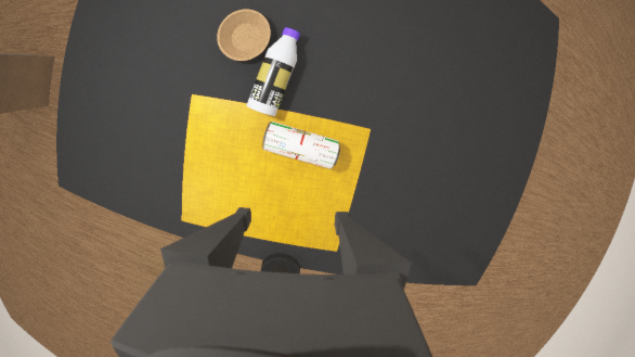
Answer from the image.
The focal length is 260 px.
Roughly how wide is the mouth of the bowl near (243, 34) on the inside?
0.090m
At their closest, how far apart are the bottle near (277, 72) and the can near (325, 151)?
0.011m
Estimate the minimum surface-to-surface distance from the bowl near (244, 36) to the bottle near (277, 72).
0.007m
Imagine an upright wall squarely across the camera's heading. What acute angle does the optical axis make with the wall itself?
18 deg
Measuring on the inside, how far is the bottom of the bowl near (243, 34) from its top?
0.022m
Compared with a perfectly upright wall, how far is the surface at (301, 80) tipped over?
90 deg
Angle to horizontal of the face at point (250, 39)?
1 deg
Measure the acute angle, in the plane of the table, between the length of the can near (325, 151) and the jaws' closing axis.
15 deg
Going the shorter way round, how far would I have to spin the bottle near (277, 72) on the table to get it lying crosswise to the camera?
68 deg
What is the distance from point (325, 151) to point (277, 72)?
0.156m
